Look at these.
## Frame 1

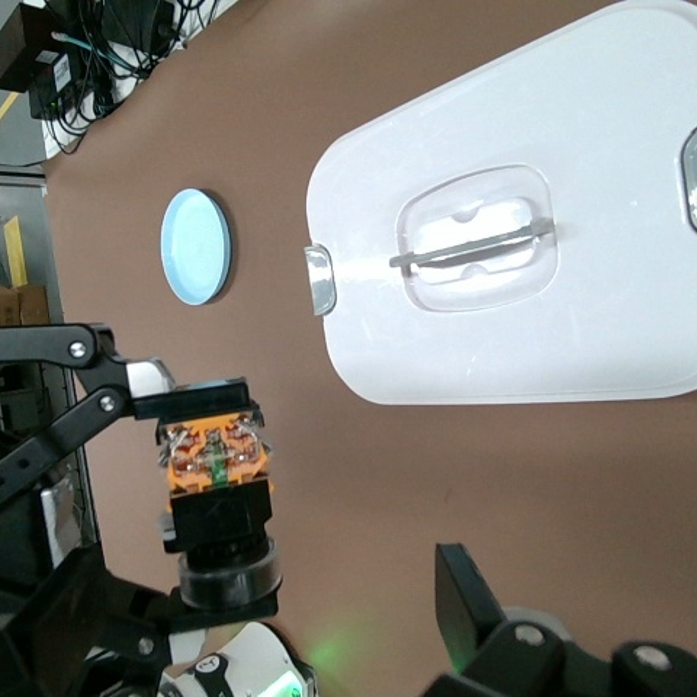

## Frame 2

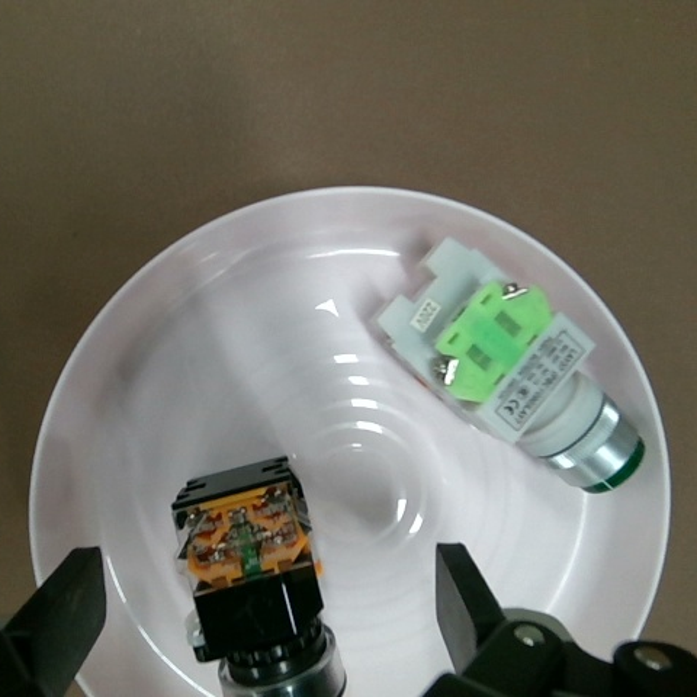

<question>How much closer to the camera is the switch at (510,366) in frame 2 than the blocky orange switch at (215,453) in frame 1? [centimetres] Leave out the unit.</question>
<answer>3.2</answer>
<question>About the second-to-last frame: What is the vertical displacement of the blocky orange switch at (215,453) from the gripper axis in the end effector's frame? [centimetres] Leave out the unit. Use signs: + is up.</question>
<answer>2.4</answer>
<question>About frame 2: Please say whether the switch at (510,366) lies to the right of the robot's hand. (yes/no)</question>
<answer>yes</answer>
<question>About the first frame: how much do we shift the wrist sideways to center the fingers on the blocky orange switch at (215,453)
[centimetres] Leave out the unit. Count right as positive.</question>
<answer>-1.8</answer>
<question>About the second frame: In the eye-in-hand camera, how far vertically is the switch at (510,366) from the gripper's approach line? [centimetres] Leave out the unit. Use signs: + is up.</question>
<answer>5.7</answer>
